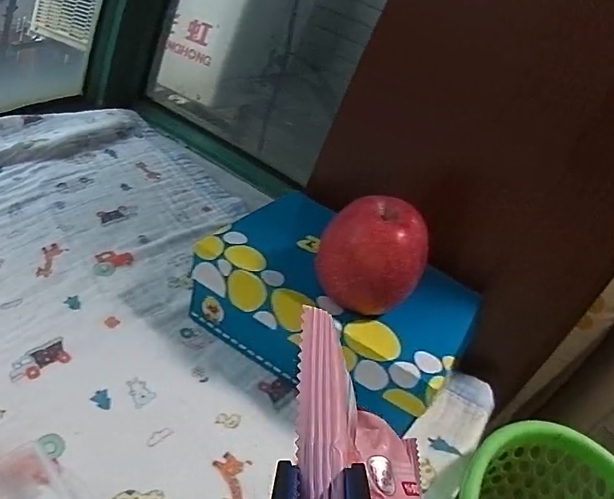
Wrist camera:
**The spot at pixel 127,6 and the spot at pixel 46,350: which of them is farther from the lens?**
The spot at pixel 127,6

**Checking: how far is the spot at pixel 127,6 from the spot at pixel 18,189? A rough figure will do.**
362 millimetres

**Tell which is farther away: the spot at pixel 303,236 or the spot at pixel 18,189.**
The spot at pixel 18,189

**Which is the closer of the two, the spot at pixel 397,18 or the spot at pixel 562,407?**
The spot at pixel 397,18

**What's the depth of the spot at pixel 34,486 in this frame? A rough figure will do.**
264 millimetres

